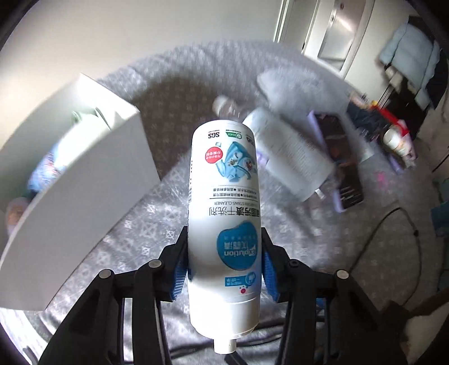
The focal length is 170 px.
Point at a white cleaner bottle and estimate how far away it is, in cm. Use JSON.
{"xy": [225, 248], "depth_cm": 9.1}
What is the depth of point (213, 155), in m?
0.107
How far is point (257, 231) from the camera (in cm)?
10.2
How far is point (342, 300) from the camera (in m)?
0.047
